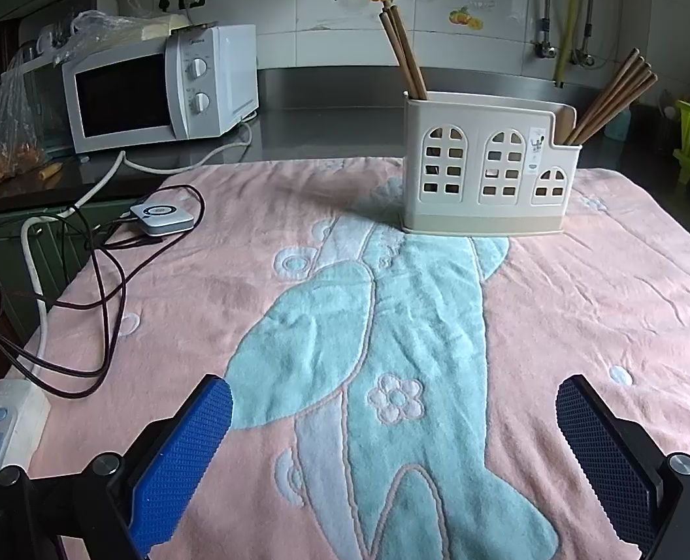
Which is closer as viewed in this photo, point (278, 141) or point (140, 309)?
point (140, 309)

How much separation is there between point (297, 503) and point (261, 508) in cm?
2.1

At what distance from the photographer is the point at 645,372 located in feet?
0.80

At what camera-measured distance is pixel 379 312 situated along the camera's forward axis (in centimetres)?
32.3

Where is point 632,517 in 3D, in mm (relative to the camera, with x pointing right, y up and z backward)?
(57, -51, -56)

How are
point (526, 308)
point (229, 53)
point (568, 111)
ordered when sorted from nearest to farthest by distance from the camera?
point (526, 308) → point (568, 111) → point (229, 53)

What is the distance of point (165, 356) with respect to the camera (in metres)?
0.29

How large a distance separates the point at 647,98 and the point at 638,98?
0.108ft

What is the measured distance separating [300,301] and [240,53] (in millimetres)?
771

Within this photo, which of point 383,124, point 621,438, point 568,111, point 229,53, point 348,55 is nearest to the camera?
point 621,438

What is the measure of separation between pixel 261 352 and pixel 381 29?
3.326ft

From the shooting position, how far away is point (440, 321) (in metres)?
0.31

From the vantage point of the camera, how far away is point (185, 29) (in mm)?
634

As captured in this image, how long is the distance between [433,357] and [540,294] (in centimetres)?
12.8

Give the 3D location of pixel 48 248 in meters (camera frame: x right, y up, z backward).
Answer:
(-0.711, 0.063, -0.764)

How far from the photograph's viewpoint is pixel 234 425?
0.782ft

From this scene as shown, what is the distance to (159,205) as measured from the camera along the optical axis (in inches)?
18.52

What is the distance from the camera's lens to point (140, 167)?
2.154ft

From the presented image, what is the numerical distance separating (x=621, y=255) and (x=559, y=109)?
0.18 meters

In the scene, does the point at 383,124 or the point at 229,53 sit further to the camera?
the point at 383,124

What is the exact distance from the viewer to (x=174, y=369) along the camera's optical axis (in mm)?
276

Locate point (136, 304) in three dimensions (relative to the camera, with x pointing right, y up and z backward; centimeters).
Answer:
(-19.4, -2.4, -33.7)

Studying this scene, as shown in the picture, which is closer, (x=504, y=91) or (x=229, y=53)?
(x=229, y=53)
